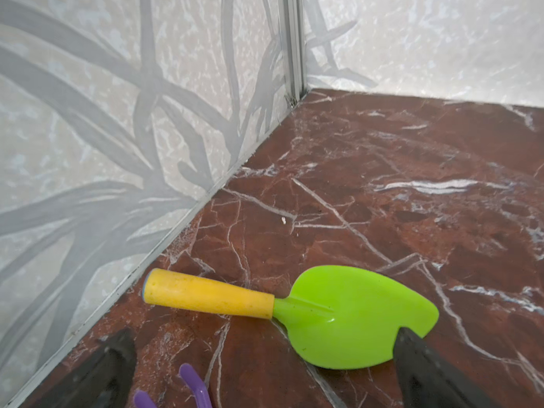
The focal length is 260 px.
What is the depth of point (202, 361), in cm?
19.4
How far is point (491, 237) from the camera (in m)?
0.223
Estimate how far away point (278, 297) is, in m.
0.218
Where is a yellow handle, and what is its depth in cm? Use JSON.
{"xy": [173, 290], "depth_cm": 20.0}
